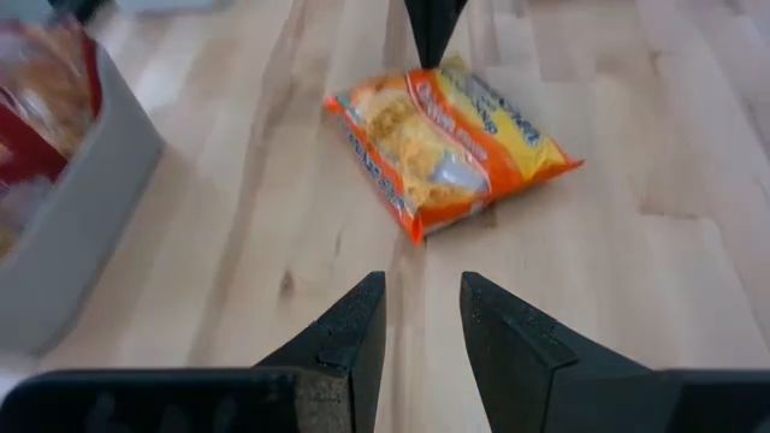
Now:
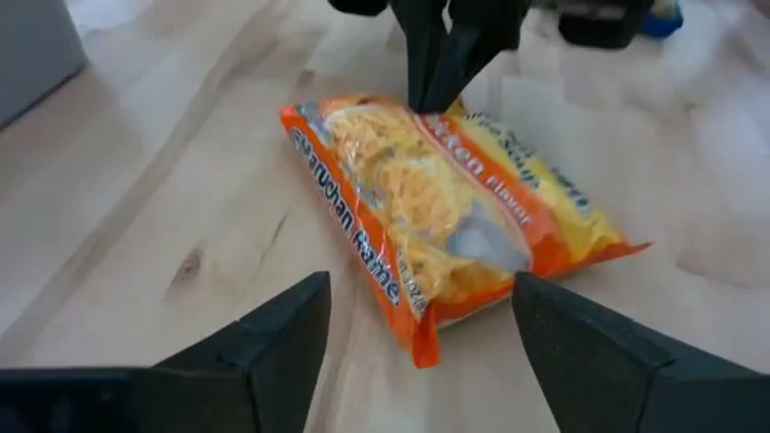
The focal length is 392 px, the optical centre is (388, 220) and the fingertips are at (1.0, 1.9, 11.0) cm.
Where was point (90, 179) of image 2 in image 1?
[201, 235]
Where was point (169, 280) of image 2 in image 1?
[275, 299]
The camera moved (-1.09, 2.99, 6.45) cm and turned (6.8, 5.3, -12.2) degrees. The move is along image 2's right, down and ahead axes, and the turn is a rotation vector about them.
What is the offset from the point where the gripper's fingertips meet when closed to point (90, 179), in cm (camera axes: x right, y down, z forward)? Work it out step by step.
Same point in image 1: (201, 235)
Lens distortion: small
Corrected for the turn = (201, 235) rotated by (-6.8, -5.3, 12.2) degrees = (149, 237)
Disparity in x = 149 - 90 = 59 px
Pixels from centre = 149 - 388 = -239 px
Depth = (focal length × move right - pixels from centre × move ahead) / disparity = (392 × (-1.09) - (-239) × 6.45) / 59 = (-427.28 - (-1541.55)) / 59 = 1114.27 / 59 = 18.9 cm
Right of the camera ≈ -14.6 cm
Down from the camera ≈ -2.0 cm
Offset = (right, down, depth) - fingertips = (-14.6, -2.0, 18.9) - (1.0, 1.9, 11.0) = (-15.6, -3.9, 7.9) cm
Would the fingertips close on that exact spot? no
